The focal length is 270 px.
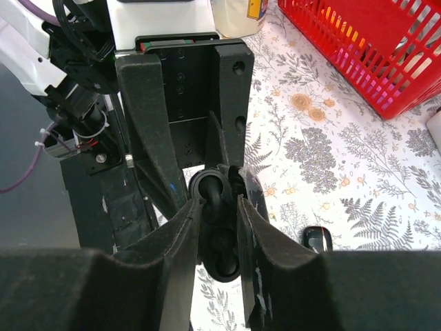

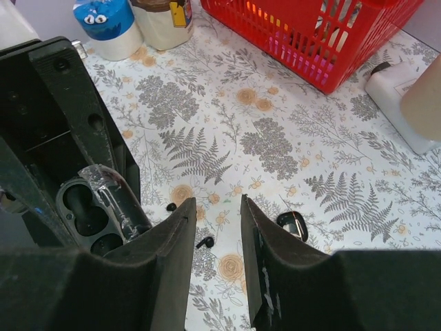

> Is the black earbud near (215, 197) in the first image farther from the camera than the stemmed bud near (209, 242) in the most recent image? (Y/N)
N
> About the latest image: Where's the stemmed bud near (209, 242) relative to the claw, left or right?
left
